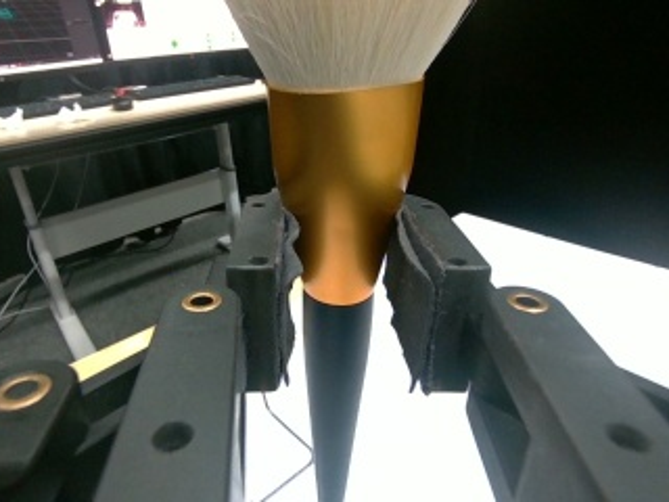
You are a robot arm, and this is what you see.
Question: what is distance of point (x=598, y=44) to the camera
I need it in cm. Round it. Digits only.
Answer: 94

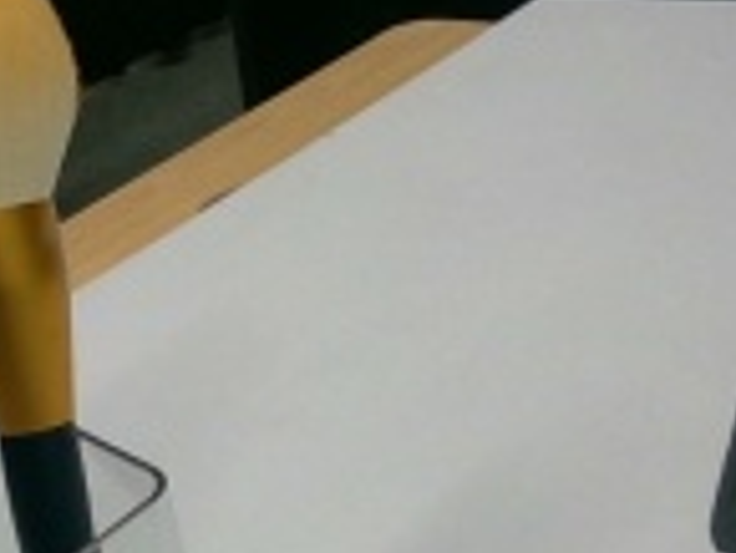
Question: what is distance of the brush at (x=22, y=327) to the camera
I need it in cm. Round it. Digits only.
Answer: 21

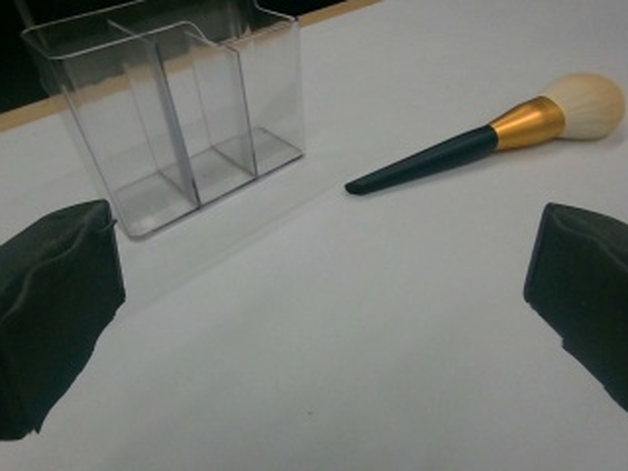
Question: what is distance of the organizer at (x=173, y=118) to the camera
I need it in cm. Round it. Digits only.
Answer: 21

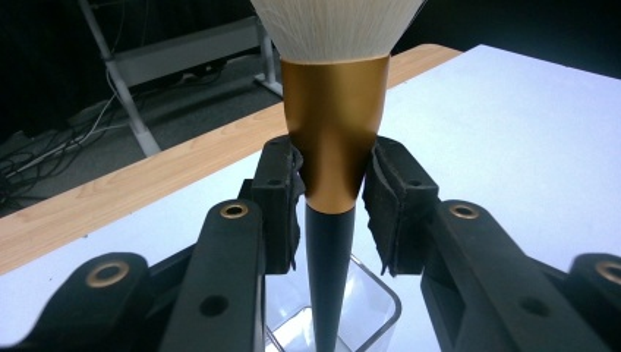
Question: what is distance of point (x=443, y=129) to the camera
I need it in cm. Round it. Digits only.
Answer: 35

